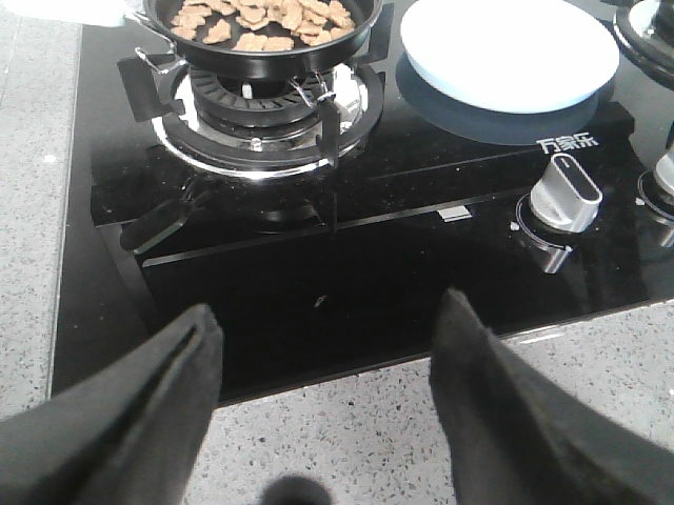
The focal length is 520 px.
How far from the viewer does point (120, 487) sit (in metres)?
0.072

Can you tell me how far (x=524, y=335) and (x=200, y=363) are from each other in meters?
0.237

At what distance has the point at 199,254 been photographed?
1.065ft

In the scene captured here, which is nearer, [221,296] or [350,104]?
[221,296]

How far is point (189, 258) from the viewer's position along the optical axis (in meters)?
0.322

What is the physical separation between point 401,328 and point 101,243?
195 millimetres

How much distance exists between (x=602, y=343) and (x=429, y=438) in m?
0.115

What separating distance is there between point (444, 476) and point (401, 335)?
0.243ft

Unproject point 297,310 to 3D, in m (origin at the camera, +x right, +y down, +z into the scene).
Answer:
(-0.023, 0.047, 0.299)

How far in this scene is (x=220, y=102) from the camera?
1.207 ft

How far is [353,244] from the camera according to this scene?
331mm

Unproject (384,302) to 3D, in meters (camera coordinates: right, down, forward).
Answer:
(0.028, 0.043, 0.304)

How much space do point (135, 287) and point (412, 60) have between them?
284 mm

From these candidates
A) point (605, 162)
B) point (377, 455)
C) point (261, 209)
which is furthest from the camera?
point (605, 162)

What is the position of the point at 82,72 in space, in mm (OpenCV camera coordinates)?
(-220, -136, 450)

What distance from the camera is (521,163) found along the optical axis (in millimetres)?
381

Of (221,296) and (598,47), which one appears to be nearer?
(221,296)

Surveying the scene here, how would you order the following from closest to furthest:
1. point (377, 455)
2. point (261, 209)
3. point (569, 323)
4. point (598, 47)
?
point (377, 455) < point (569, 323) < point (261, 209) < point (598, 47)

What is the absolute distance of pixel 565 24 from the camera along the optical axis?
1.576 ft

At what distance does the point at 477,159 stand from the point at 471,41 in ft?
0.505

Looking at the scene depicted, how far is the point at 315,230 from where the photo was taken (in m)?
0.338

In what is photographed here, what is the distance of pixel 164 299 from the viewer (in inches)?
11.93
